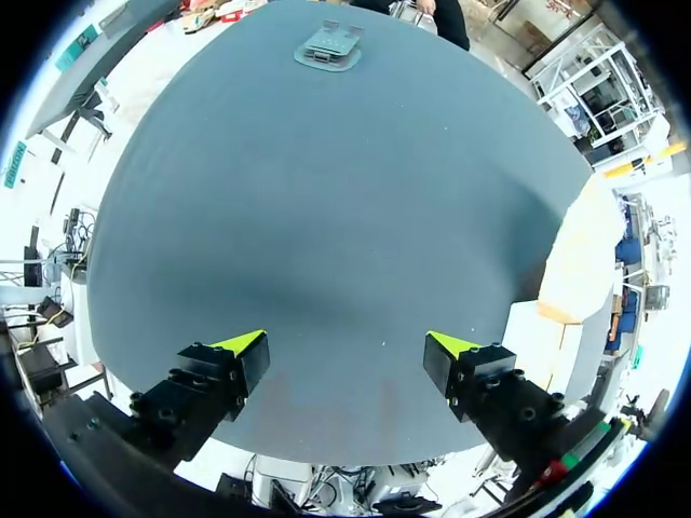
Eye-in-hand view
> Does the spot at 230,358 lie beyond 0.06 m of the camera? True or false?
true
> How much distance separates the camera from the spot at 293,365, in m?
Roughly 0.172 m from the viewpoint.
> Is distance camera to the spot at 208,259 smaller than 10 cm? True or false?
false
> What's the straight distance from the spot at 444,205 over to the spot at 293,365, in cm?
Looks like 20.6 cm.
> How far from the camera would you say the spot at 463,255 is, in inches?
Somewhere near 8.3 in.
